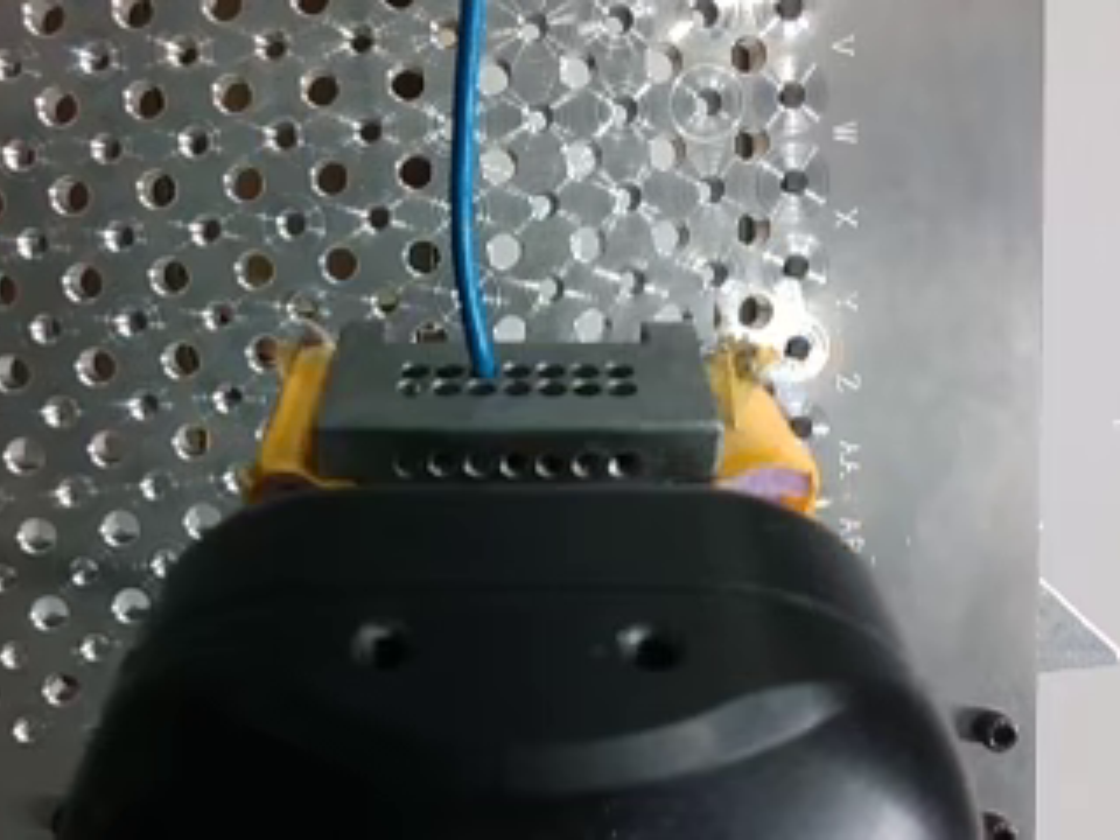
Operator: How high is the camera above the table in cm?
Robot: 25.5 centimeters
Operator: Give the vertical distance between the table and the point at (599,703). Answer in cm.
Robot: 19.2 centimeters
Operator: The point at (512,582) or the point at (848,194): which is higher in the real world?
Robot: the point at (512,582)
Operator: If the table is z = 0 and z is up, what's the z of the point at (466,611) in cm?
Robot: 18.3 centimeters
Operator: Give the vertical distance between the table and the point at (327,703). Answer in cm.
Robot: 19.0 centimeters
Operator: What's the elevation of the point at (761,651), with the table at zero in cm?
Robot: 18.8 centimeters
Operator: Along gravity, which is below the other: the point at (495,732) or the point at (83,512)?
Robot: the point at (83,512)
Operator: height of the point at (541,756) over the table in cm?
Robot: 19.5 centimeters
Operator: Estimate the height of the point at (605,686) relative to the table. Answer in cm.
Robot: 19.0 centimeters
